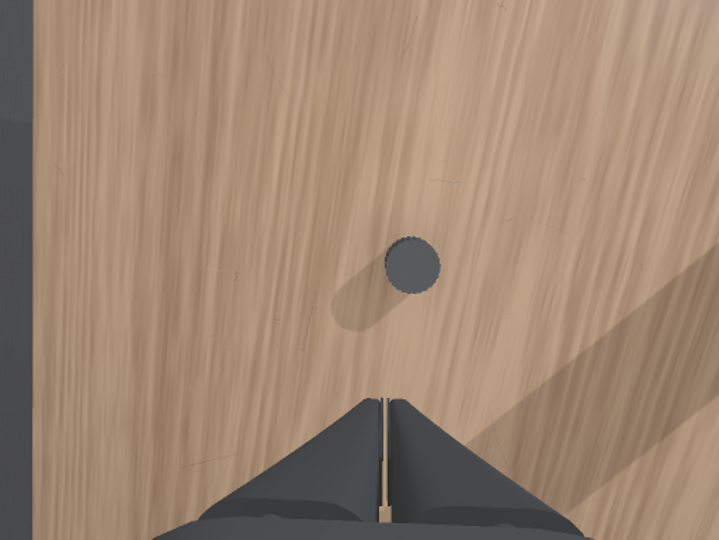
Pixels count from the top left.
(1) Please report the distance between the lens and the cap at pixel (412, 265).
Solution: 232 mm.
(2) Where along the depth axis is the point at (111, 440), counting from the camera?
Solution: 285 mm.
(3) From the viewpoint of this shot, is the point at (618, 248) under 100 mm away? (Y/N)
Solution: N.
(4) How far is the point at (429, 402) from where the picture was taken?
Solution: 269 mm.
